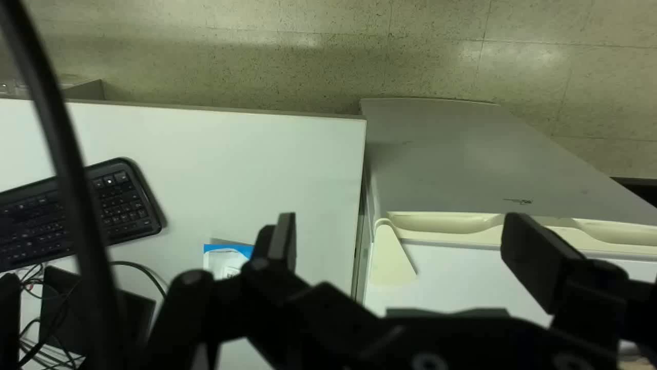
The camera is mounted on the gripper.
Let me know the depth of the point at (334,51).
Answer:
Close to 1247 millimeters.
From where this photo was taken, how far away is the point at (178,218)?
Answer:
Roughly 744 millimeters.
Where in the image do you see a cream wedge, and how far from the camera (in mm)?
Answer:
(392,257), 578 millimeters
